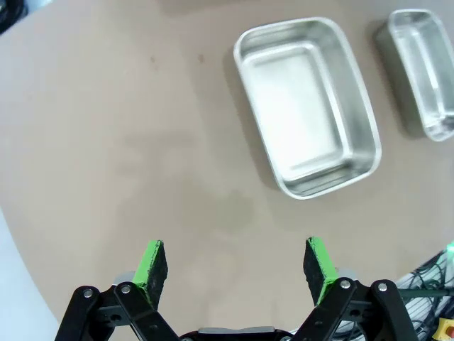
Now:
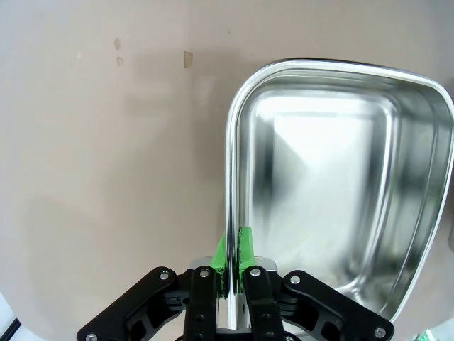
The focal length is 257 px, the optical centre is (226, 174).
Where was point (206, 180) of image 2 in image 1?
[234, 129]
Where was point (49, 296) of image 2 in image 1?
hidden
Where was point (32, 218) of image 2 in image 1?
[94, 211]
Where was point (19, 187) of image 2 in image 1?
[80, 185]
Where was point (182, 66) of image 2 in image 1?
[201, 61]
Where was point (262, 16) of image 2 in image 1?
[239, 23]
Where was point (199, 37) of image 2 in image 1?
[206, 42]
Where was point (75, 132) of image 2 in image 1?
[132, 122]
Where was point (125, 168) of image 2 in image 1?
[175, 137]
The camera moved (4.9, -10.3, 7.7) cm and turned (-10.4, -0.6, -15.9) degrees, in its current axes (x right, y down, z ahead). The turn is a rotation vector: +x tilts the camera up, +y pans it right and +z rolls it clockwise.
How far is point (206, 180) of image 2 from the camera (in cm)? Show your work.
In image 1: (234, 129)
Lens distortion: small
Without the rotation = (234, 129) rotated by (10.4, 0.6, 15.9) degrees = (256, 84)
Shift in y = 84 - 180 = -96 px
Pixels from centre = 84 - 174 = -90 px
Depth = (focal length * move down - pixels from centre * move ahead) / shift = (257 * (-10.3) - (-90) * 7.7) / (-96) = (-2647.1 - (-693)) / (-96) = -1954.1 / (-96) = 20.4 cm
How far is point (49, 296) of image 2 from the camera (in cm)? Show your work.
In image 1: hidden, so can't triangulate
Depth: about 26.7 cm
